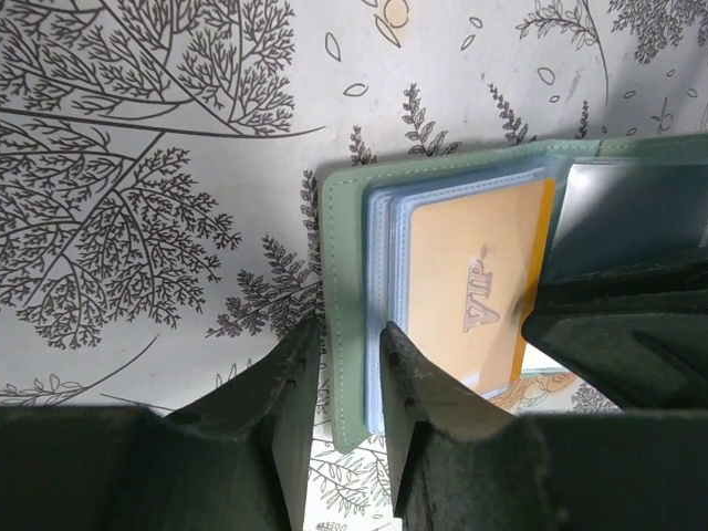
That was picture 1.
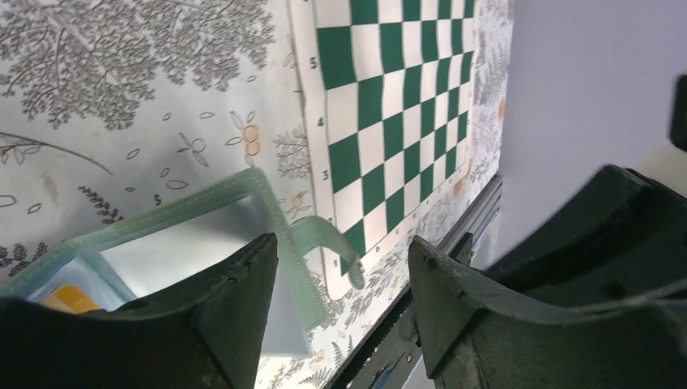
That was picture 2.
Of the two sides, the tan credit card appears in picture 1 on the right.
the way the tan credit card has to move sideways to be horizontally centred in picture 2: right.
